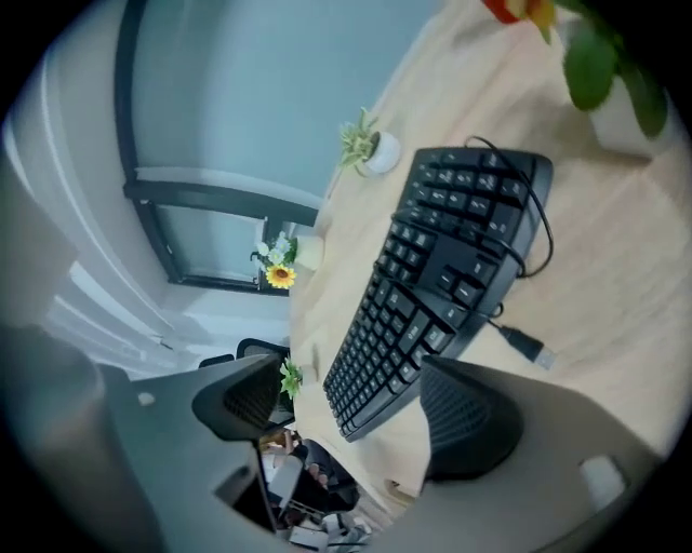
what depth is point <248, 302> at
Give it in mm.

1333

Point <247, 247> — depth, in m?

1.088

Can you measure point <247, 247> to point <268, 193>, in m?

0.496

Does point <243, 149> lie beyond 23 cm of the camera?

Yes

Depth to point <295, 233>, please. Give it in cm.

104.1

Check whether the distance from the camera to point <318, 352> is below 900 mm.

Yes

